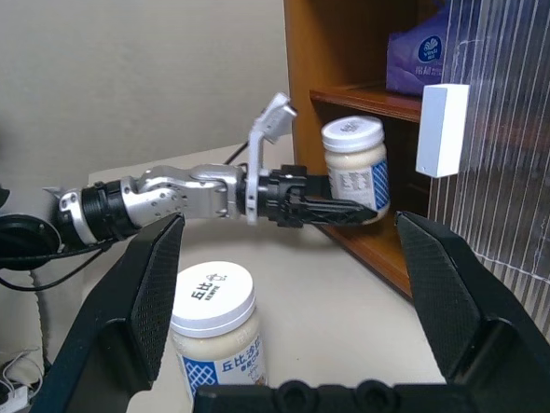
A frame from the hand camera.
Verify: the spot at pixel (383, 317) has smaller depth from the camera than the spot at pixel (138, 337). No
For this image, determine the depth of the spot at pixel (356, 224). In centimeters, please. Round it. 35 cm
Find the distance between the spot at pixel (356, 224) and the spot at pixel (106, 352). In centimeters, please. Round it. 31 cm
